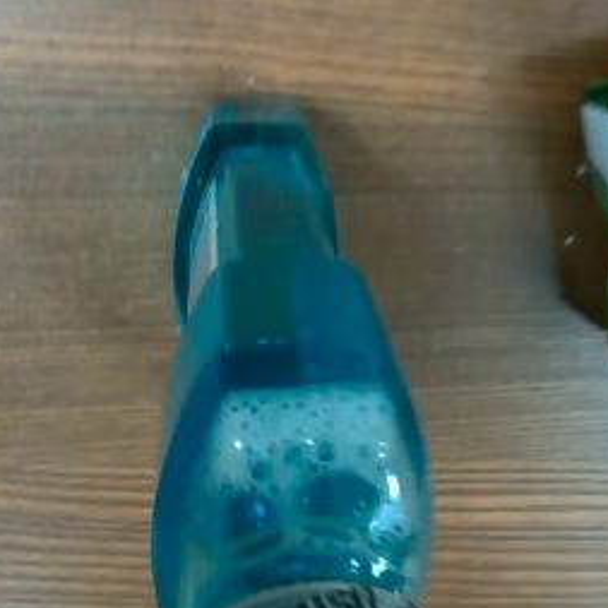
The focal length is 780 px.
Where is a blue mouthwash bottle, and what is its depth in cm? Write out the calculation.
Pixel: (294, 491)
Endpoints: (165, 454), (417, 422)
Span in the image = sqrt((417 - 165)**2 + (454 - 422)**2) = 254 px
Actual span ~ 3.1 cm
Depth = focal length * actual span / span in the image = 780 * 3.1 / 254 = 9.5 cm
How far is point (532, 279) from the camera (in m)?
0.238
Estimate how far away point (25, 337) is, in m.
0.226
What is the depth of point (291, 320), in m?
0.097
